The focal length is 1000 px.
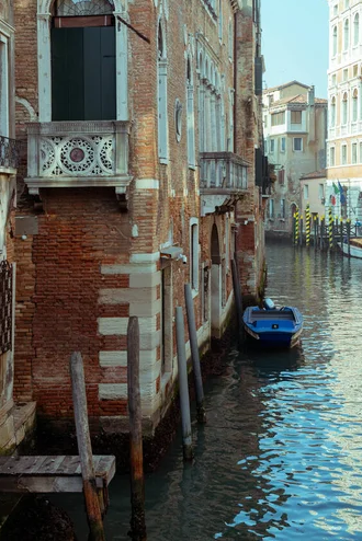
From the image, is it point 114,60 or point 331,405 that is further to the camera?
point 331,405

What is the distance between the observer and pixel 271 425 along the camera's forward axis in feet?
41.9

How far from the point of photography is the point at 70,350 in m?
9.93

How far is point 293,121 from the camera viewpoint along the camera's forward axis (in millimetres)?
61898

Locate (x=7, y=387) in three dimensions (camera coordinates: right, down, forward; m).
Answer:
(-1.57, 1.06, 9.05)

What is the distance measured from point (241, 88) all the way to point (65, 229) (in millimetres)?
14771

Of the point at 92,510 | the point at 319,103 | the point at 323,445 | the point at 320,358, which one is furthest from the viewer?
the point at 319,103

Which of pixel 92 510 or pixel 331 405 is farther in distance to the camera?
pixel 331 405

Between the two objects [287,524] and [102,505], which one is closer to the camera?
[102,505]

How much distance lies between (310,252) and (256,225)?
23.1 meters

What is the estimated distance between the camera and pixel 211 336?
1738 centimetres

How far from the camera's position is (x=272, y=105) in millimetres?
63675

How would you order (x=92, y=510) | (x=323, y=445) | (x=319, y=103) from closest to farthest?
(x=92, y=510)
(x=323, y=445)
(x=319, y=103)

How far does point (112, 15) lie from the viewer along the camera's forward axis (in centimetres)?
991

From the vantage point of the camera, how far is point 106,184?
31.2 ft

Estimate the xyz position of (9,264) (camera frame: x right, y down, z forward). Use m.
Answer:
(-1.58, -0.06, 9.21)

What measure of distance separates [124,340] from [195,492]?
5.42 ft

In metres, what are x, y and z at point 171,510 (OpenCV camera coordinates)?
(-0.09, 2.22, 9.24)

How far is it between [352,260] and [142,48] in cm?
3280

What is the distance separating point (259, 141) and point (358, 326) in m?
7.91

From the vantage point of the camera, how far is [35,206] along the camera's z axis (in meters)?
9.76

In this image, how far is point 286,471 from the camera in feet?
35.1

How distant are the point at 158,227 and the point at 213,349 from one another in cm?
704
